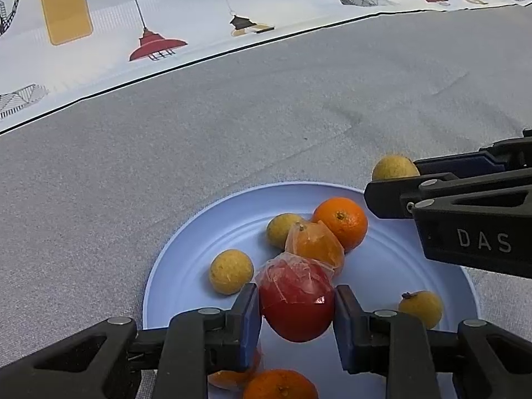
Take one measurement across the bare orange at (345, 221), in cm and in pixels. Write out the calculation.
Actual span ≈ 3.7 cm
Edge pixels: (323, 201), (363, 239)
Span in pixels = √((363 - 323)² + (239 - 201)²) = 55 px
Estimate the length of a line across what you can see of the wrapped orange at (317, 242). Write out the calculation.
Actual span ≈ 3.6 cm
Edge pixels: (289, 231), (343, 252)
Span in pixels = √((343 - 289)² + (252 - 231)²) = 58 px
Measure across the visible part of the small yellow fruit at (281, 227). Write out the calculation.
Actual span ≈ 2.6 cm
Edge pixels: (270, 244), (292, 213)
Span in pixels = √((292 - 270)² + (244 - 213)²) = 38 px
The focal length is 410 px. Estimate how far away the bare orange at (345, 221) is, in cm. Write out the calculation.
Distance = focal length · actual span / span in pixels = 410 · 3.7 / 55 = 27.6 cm
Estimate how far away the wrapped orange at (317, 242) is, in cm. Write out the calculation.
Distance = focal length · actual span / span in pixels = 410 · 3.6 / 58 = 25.4 cm
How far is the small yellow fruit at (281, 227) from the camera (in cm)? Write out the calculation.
Distance = focal length · actual span / span in pixels = 410 · 2.6 / 38 = 28.1 cm
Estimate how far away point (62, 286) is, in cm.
24.1
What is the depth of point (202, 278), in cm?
25.5
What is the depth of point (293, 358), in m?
0.23
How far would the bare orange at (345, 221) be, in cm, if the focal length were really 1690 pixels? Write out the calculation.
Distance = focal length · actual span / span in pixels = 1690 · 3.7 / 55 = 113.7 cm
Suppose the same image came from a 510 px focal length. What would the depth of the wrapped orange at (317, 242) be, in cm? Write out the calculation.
Distance = focal length · actual span / span in pixels = 510 · 3.6 / 58 = 31.7 cm
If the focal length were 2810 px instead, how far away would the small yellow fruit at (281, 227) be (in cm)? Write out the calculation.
Distance = focal length · actual span / span in pixels = 2810 · 2.6 / 38 = 192.3 cm
